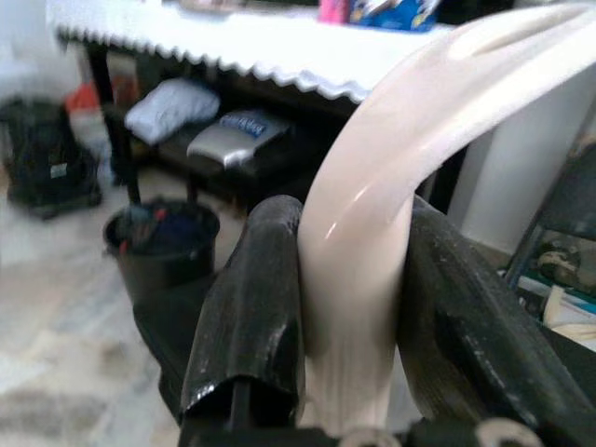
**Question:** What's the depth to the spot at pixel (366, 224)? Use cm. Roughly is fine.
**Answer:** About 6 cm.

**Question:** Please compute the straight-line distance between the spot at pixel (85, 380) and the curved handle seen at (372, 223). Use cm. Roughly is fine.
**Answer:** Roughly 104 cm in a straight line.

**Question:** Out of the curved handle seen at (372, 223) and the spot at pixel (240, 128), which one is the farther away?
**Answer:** The spot at pixel (240, 128) is the more distant one.

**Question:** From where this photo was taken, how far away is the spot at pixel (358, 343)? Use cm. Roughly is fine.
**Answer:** That's 7 cm.

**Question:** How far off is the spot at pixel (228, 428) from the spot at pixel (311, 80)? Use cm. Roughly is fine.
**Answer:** I'd say 74 cm.

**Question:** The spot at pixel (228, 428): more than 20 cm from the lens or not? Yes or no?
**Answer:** No

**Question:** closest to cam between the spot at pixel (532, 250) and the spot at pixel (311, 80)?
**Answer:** I'd say the spot at pixel (532, 250).

